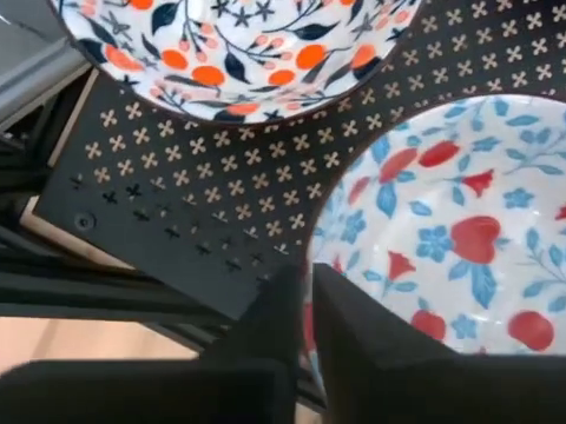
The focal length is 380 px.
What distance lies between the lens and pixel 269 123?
0.383ft

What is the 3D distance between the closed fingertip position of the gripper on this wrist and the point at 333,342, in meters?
0.03

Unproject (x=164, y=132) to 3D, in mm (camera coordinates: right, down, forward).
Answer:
(-52, -35, 166)

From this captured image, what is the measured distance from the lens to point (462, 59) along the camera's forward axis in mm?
171

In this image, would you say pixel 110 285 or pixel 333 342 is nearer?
pixel 333 342

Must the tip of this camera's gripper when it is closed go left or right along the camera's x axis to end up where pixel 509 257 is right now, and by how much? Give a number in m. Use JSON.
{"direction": "right", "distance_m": 0.072}

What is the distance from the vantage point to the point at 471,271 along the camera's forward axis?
0.14 meters

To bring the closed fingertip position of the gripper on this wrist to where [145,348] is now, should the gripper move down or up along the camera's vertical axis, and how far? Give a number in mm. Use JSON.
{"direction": "down", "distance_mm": 93}

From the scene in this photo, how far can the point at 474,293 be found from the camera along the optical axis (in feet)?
0.44

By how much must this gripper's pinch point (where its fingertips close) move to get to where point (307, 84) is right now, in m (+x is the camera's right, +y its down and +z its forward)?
(0.001, -0.063, 0.022)

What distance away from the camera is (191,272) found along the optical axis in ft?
0.58

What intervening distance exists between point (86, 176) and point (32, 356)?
0.765 feet

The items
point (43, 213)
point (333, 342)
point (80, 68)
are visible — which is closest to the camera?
point (333, 342)

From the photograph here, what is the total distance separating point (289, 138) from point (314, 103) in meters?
0.05

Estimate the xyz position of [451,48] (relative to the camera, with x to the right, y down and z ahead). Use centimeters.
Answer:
(7.4, -7.2, 17.0)

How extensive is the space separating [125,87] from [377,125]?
0.11 metres

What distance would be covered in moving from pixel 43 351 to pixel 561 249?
1.183 ft

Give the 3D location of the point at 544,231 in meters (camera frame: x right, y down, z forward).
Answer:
(0.088, 0.007, 0.130)

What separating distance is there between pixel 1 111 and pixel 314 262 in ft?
0.73

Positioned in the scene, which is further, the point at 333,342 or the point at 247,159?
the point at 247,159

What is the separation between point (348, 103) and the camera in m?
0.17

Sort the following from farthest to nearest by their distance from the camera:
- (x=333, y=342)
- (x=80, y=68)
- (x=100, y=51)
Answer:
(x=80, y=68)
(x=100, y=51)
(x=333, y=342)

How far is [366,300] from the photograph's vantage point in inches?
3.17

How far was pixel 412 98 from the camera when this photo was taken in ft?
0.56

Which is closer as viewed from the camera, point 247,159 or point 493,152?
point 493,152

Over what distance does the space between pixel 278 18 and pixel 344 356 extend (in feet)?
0.42

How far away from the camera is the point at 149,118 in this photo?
0.540 ft
